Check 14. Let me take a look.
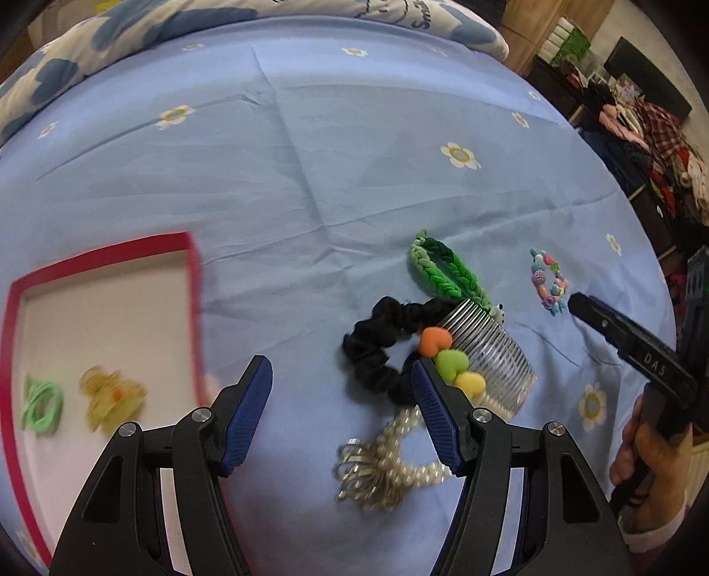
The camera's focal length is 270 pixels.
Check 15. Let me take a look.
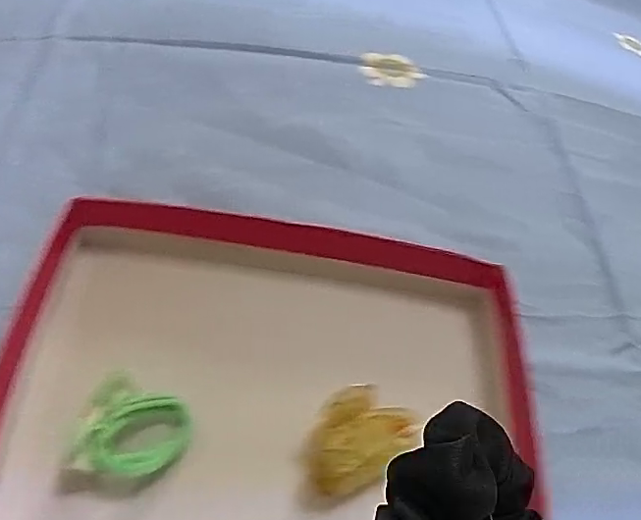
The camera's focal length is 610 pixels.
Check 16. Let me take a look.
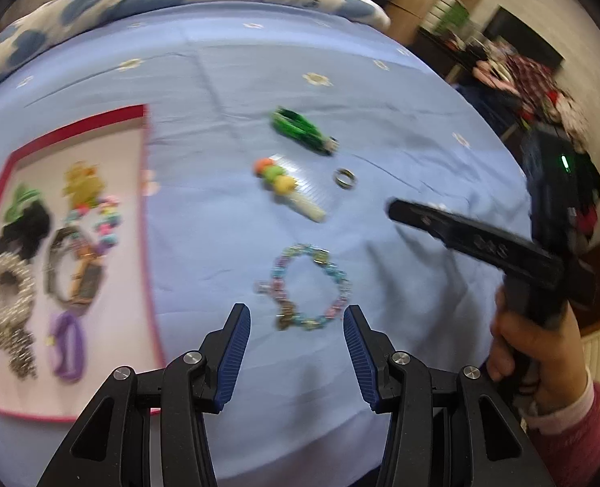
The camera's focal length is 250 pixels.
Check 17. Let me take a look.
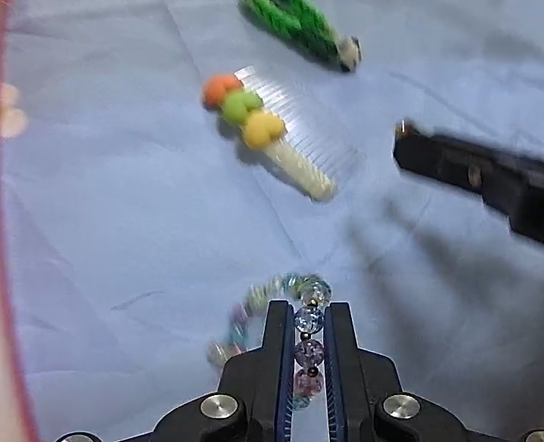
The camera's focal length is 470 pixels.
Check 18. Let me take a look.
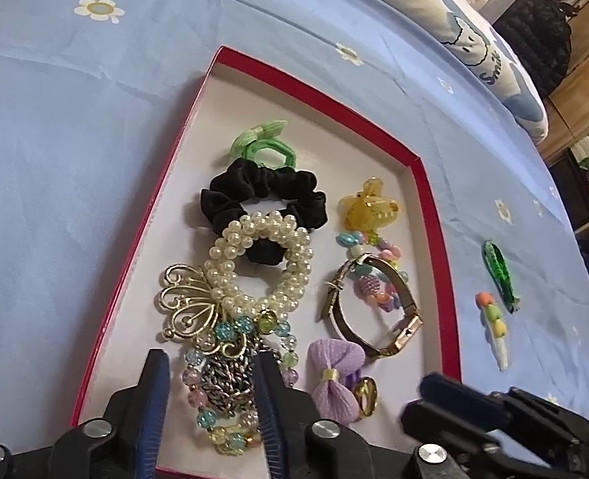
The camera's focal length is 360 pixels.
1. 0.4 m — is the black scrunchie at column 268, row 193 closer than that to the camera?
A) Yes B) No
A
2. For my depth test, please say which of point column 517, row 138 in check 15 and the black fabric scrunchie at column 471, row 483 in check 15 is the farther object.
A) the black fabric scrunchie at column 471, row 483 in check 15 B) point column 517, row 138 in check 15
B
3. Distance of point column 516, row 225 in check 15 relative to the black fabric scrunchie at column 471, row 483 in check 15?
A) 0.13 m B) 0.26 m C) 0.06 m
B
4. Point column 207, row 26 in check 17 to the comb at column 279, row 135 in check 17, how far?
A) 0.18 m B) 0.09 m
B
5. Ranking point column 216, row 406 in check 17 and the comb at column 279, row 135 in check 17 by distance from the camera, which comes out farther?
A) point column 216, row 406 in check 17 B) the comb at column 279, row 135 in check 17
B
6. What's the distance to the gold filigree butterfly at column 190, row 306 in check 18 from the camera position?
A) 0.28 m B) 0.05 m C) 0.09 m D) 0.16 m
D
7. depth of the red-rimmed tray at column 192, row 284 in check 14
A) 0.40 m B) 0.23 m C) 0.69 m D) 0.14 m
D
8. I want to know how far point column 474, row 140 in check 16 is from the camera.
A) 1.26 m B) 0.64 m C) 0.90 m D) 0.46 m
D
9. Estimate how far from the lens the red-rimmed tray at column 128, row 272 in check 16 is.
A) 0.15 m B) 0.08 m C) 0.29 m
A
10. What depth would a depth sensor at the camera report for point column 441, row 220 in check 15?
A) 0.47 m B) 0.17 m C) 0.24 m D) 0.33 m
D
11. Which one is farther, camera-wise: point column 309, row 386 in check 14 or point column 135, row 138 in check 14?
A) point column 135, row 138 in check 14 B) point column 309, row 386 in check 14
A
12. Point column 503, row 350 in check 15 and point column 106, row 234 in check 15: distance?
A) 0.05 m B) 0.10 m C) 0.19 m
C
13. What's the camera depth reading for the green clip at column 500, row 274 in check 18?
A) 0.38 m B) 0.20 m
A
